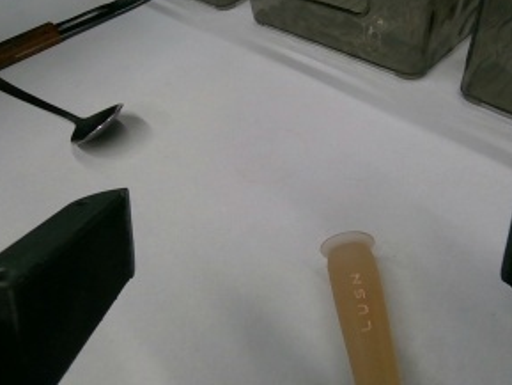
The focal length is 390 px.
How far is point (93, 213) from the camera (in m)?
0.076
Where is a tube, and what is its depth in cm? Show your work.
Pixel: (362, 314)
Edges: (336, 315), (385, 305)
Span in the image = √((385 − 336)² + (315 − 305)²) = 50 px
Physical span ≈ 1.7 cm
Depth = focal length × physical span / span in the image = 390 × 1.7 / 50 = 13.3 cm
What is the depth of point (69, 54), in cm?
32.4
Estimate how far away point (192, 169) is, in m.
0.206
